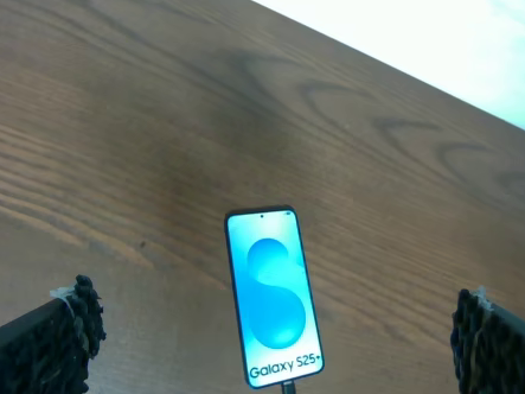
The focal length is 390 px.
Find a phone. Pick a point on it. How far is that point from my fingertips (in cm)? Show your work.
Where the fingertips would meet: at (276, 317), depth ≈ 9.5 cm
Phone: at (279, 329), depth ≈ 35.6 cm
Forward = object depth − fingertip depth = 35.6 − 9.5 = 26.1 cm
Right of the fingertips ≈ 0.0 cm
Down from the fingertips ≈ 10.4 cm
Total distance = √(forward² + right² + down²) = √(26.1² + 0.0² + 10.4²) = 28.1 cm
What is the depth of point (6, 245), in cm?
31.4
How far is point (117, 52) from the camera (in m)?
0.406
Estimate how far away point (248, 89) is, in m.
0.445
